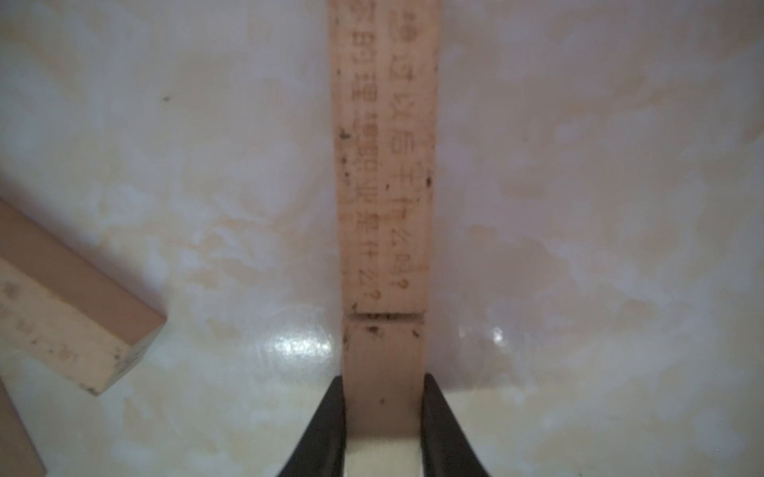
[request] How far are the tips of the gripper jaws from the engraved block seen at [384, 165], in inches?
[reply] 2.9 inches
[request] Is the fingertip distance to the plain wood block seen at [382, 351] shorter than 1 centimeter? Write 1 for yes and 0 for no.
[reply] 0
